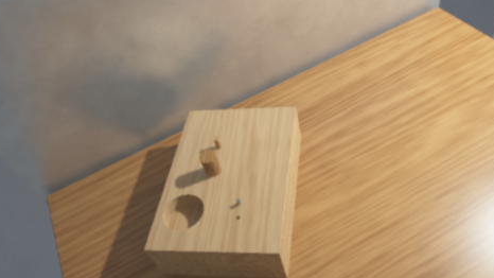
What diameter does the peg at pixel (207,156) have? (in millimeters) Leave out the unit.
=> 21
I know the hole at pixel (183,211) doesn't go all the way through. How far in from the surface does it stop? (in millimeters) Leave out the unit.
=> 19
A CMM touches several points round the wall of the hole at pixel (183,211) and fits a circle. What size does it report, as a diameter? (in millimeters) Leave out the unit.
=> 50
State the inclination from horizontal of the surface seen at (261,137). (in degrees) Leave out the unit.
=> 0
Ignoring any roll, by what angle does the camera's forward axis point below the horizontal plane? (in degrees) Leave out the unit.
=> 46
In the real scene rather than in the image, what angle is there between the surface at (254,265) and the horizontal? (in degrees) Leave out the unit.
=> 90
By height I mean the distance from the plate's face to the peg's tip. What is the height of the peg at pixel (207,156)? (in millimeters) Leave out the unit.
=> 28
